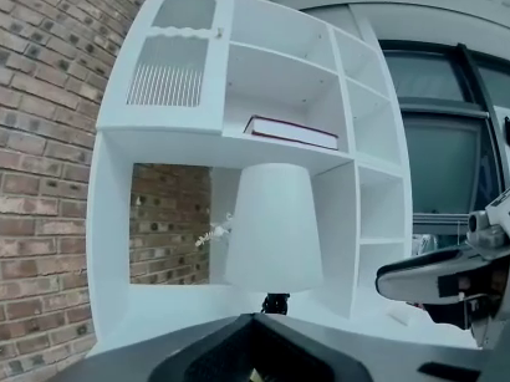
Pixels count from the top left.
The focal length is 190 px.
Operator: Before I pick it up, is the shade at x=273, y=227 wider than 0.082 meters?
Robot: Yes.
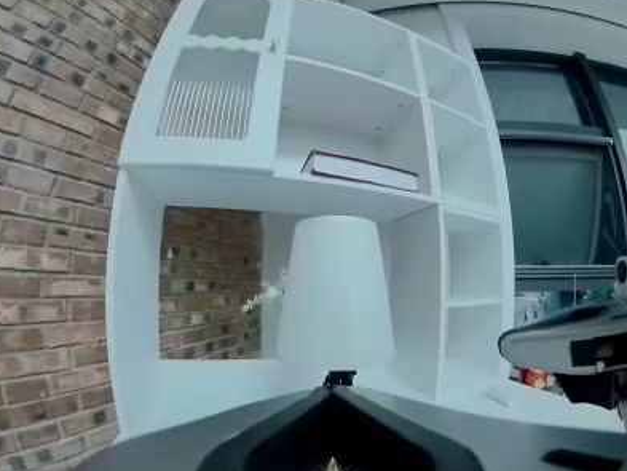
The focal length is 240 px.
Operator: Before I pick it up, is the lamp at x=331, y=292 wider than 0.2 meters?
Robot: No.
